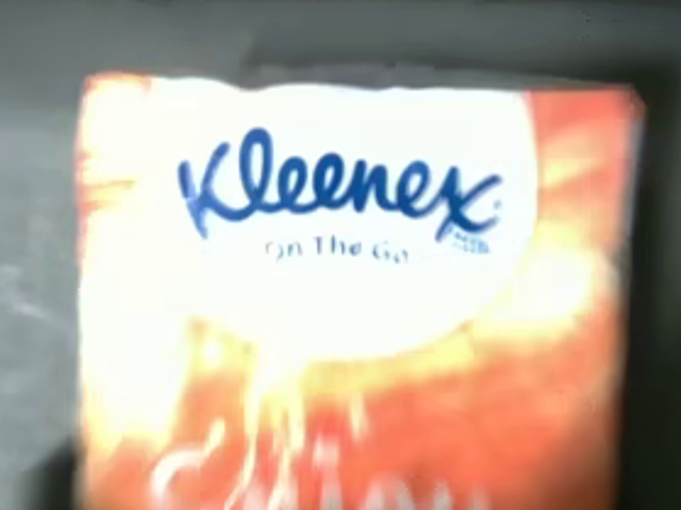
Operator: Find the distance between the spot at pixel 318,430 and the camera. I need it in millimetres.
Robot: about 78 millimetres
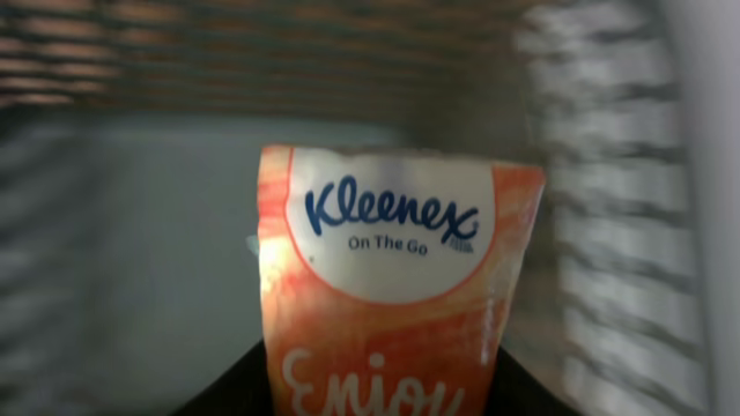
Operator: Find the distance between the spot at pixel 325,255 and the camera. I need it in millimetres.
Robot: about 64 millimetres
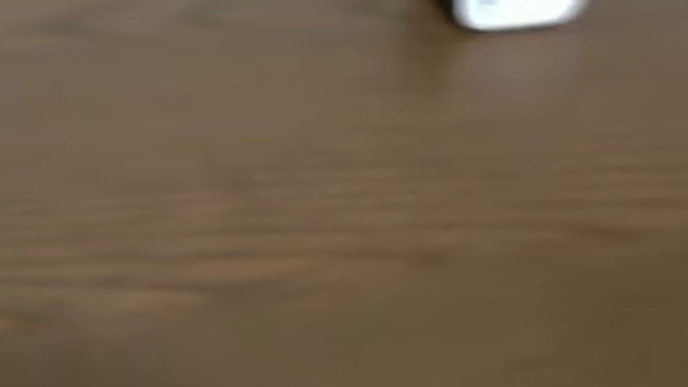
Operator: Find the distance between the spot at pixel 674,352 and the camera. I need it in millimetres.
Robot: about 302 millimetres
